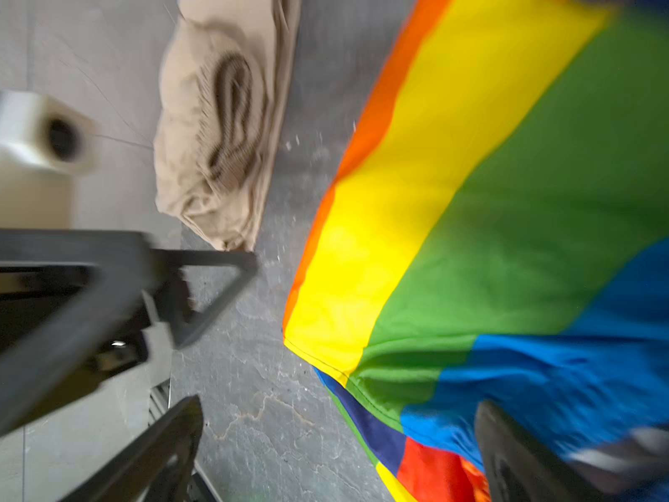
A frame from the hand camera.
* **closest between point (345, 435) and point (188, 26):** point (345, 435)
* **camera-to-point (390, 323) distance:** 16.4 centimetres
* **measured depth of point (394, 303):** 16.0 centimetres
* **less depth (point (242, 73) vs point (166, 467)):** point (166, 467)
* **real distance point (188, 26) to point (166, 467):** 48.0 centimetres
